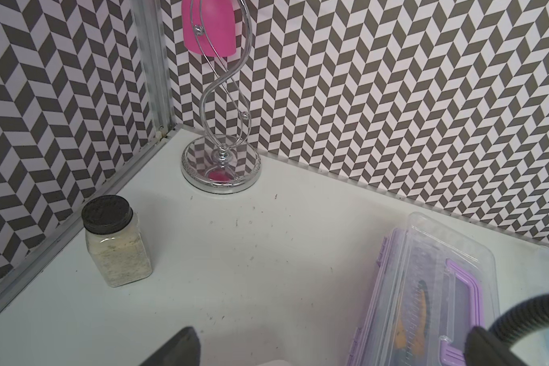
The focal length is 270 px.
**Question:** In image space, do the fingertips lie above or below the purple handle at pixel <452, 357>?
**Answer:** Above.

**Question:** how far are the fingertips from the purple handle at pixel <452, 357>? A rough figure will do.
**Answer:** 17 in.

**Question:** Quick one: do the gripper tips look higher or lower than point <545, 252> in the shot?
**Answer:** Lower.

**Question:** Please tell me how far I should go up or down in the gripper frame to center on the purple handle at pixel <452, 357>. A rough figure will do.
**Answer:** 13 in down.

